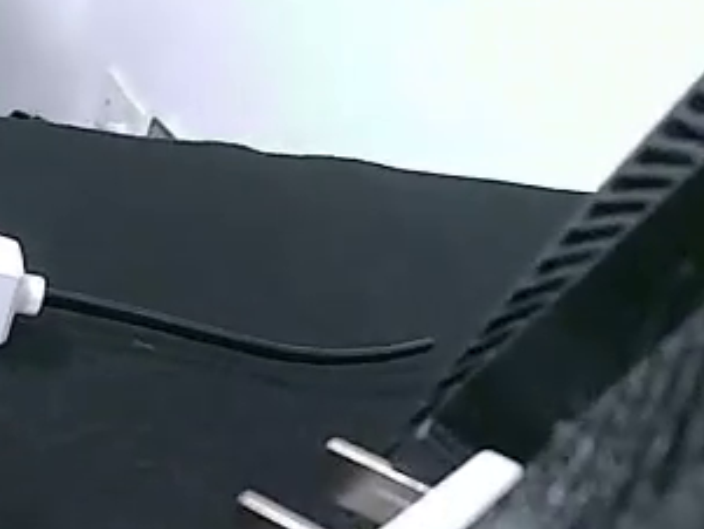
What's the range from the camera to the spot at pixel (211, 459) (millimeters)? 286
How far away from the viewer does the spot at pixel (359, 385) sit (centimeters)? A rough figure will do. 35
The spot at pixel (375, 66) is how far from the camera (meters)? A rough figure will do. 1.18
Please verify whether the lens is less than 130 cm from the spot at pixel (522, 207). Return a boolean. True
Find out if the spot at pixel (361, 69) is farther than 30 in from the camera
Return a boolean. True
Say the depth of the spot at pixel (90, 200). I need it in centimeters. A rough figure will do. 40
